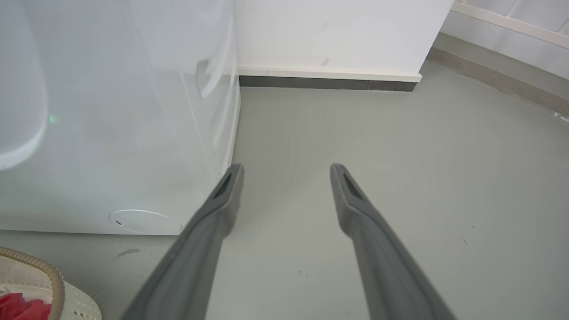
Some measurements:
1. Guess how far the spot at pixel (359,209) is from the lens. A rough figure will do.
roughly 8 cm
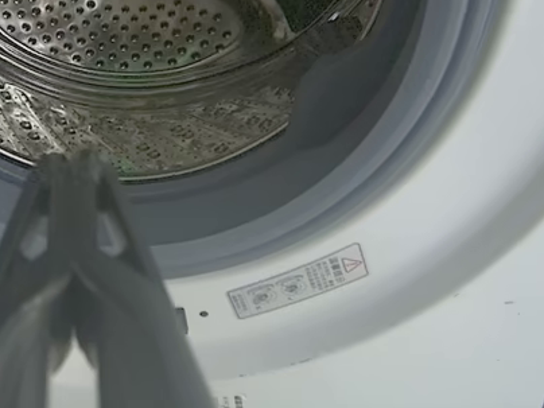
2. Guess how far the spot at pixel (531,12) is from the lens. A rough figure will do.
roughly 33 cm
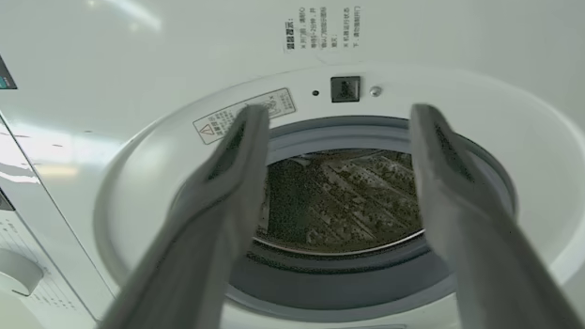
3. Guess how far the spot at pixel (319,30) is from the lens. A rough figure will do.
roughly 28 cm
